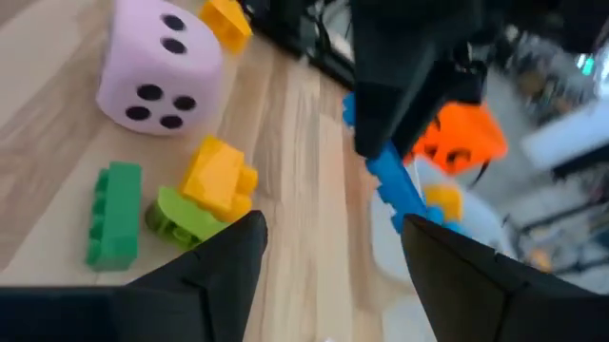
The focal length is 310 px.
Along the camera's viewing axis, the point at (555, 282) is 6 centimetres out.
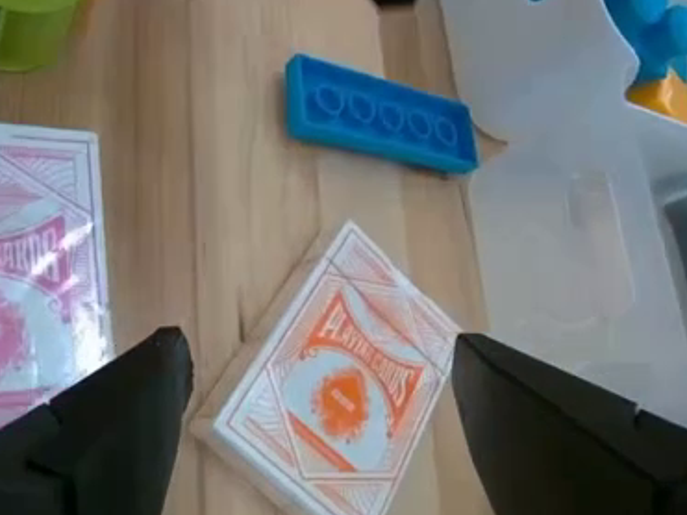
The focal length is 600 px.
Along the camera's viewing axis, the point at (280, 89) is 24 centimetres out.
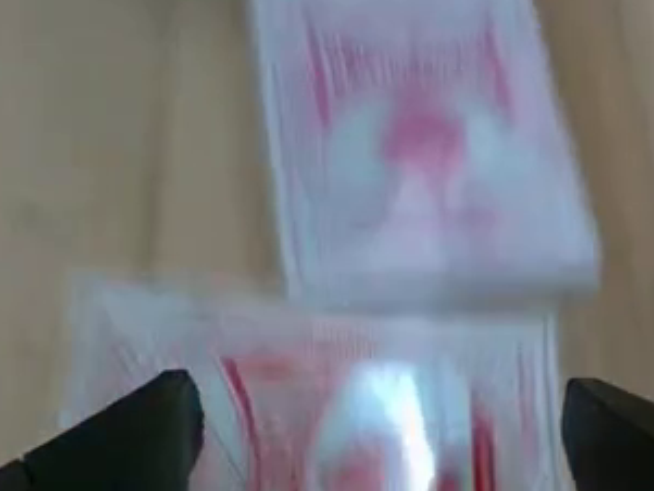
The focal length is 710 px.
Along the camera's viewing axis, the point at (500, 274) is 14 centimetres out.
